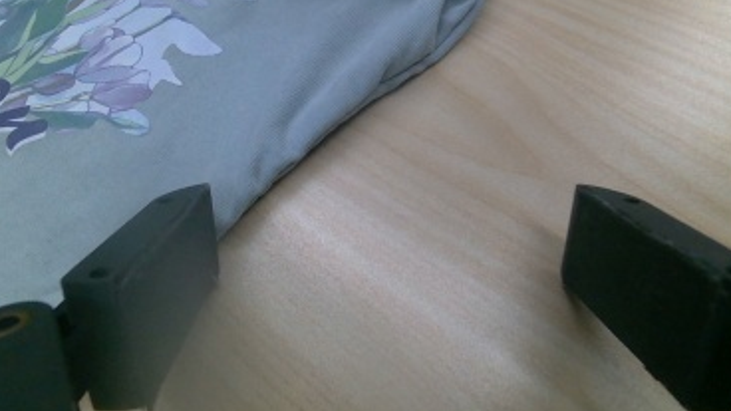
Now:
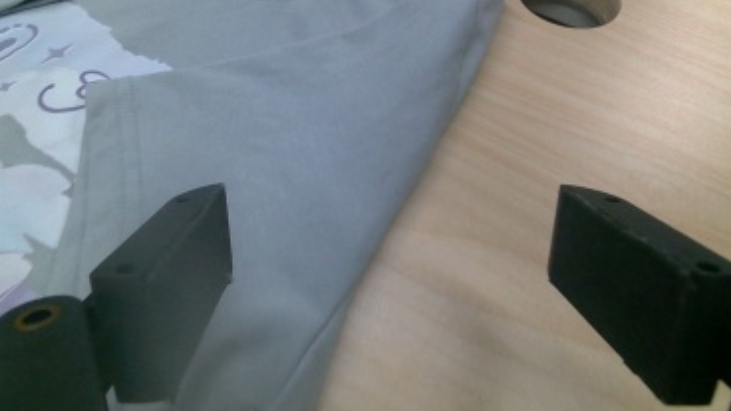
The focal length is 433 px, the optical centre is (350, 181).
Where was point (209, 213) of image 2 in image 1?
on the gripper
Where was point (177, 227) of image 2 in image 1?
on the gripper
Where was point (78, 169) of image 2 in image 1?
out of view
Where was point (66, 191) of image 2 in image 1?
out of view
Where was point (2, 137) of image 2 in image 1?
out of view
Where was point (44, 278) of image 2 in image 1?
out of view
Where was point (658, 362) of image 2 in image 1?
on the gripper
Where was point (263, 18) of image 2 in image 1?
out of view
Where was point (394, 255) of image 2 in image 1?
out of view
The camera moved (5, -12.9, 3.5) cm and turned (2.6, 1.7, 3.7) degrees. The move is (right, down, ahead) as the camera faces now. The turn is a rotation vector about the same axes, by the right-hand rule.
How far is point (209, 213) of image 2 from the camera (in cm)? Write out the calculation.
Same point in image 1: it moves with the camera, so can't triangulate
Depth ≈ 9.1 cm
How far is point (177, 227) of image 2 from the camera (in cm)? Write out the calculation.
Same point in image 1: it moves with the camera, so can't triangulate
Depth ≈ 8.1 cm
